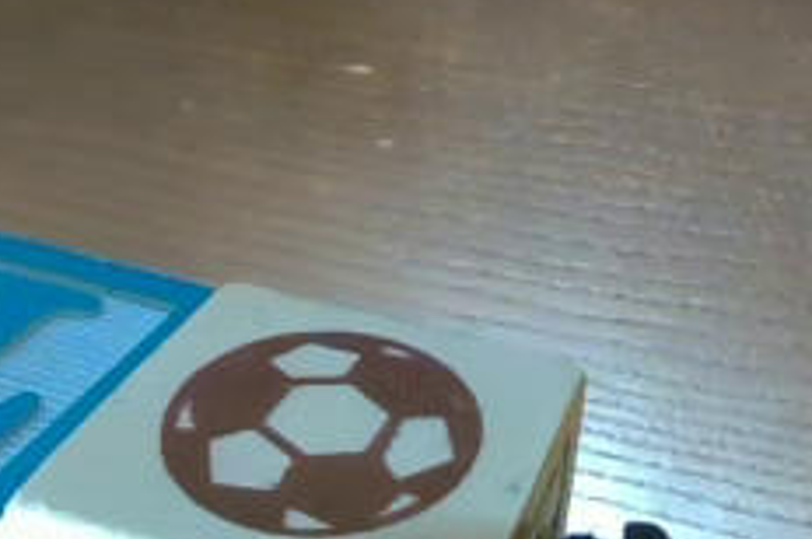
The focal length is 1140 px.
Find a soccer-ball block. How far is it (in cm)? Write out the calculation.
Location: (320, 432)
Opposite edges: (166, 434), (481, 434)
Span in the image = 481 - 166 = 315 px
True span ≈ 2.4 cm
Depth = focal length × true span / span in the image = 1140 × 2.4 / 315 = 8.7 cm
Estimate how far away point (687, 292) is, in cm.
24.3
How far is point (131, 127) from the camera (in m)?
0.268
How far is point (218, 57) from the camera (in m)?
0.263
